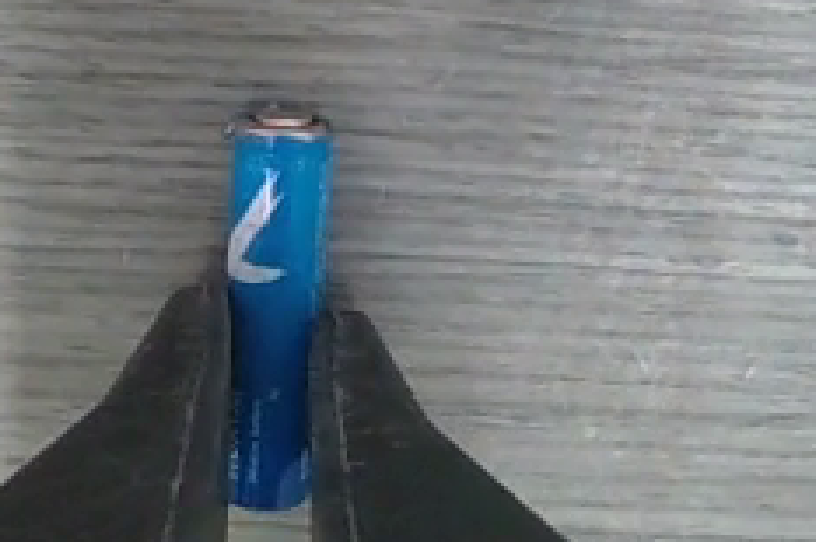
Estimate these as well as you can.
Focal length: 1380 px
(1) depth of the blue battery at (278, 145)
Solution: 0.138 m
